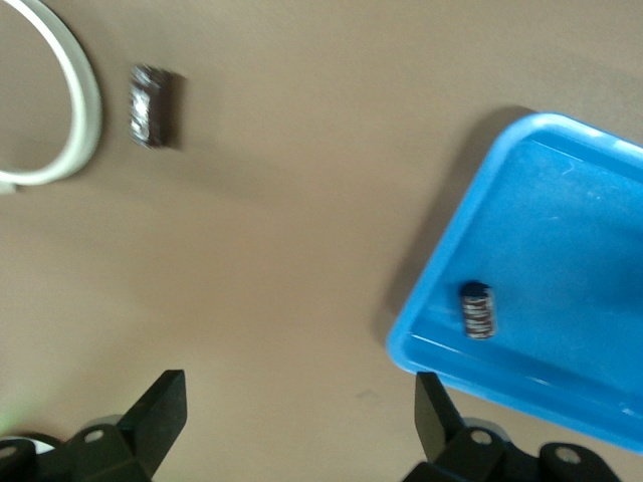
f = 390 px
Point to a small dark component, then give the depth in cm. (153, 103), 30.9 cm
